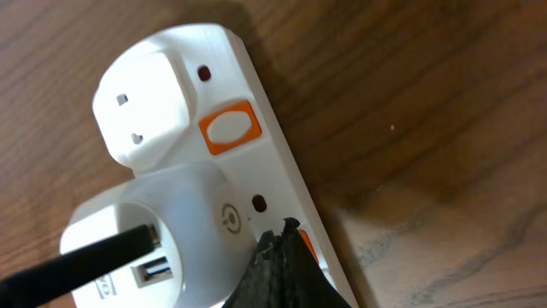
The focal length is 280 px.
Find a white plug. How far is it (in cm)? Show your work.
Pixel: (141, 109)
Edge pixels: (124, 62), (160, 158)
Size in the image = √((160 − 124)² + (158 − 62)²) = 103 px
True size ≈ 4.3 cm
Depth = focal length × true size ÷ size in the image = 280 × 4.3 ÷ 103 = 11.7 cm
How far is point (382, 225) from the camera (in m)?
0.112
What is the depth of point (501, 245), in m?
0.099
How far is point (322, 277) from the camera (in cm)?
6.7
